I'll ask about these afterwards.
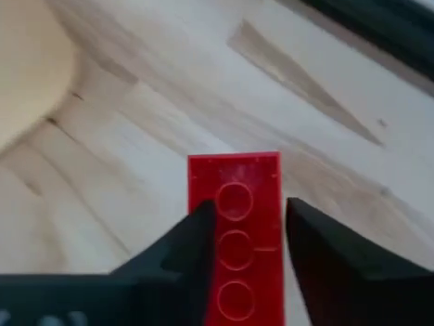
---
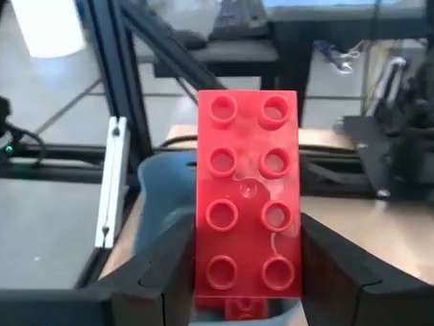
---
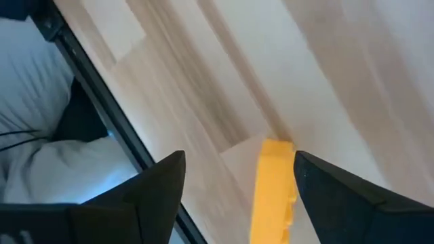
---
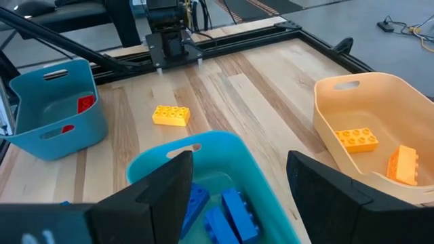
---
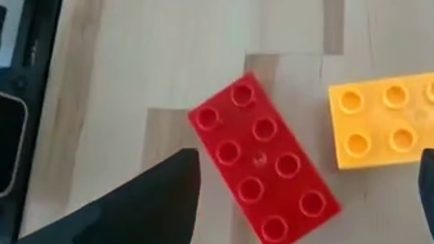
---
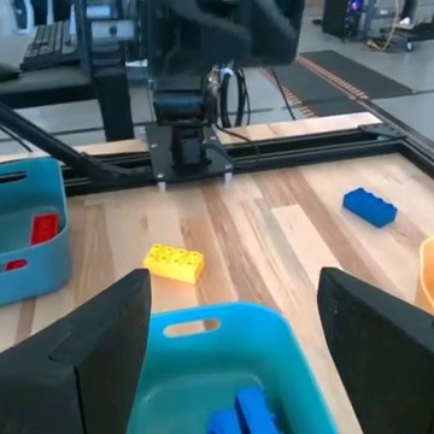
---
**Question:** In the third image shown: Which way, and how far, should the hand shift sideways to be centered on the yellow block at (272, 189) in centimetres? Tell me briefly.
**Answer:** Roughly 1.8 cm right.

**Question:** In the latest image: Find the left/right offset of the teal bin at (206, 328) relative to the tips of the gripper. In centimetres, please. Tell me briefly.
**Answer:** It's 0.4 cm left.

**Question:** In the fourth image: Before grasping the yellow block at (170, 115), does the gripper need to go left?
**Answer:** Yes

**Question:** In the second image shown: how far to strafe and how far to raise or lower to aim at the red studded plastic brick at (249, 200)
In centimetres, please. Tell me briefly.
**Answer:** 0.1 cm right and 1.4 cm up in the gripper's frame.

